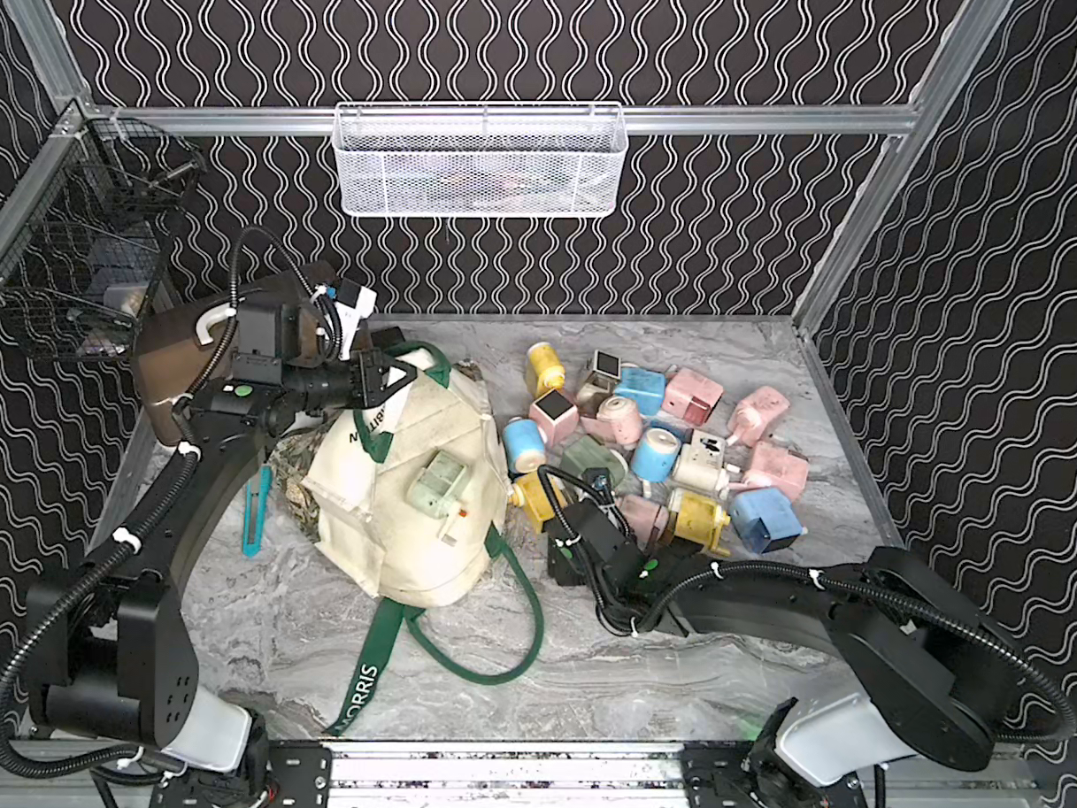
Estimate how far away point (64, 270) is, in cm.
94.5
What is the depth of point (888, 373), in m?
1.029
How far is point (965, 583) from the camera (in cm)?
87.4
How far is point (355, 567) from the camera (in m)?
0.836
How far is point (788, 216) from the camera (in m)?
1.100
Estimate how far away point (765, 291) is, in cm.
122.4
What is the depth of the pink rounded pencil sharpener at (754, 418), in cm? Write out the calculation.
True size ~ 10.9 cm
Edge pixels: (729, 443), (780, 392)
Size in the image = sqrt((780 - 729)**2 + (443 - 392)**2) = 72 px
Focal length ~ 660 px
Depth = focal length * true size / size in the image = 660 * 10.9 / 72 = 99.9 cm
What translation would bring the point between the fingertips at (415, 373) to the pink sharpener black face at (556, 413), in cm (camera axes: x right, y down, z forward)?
20.1, 5.6, 19.2
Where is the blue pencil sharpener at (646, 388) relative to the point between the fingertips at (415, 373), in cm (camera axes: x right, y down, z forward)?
35.5, 1.7, 25.2
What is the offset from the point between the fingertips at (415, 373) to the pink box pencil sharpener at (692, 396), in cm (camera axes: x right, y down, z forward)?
42.7, 3.2, 24.9
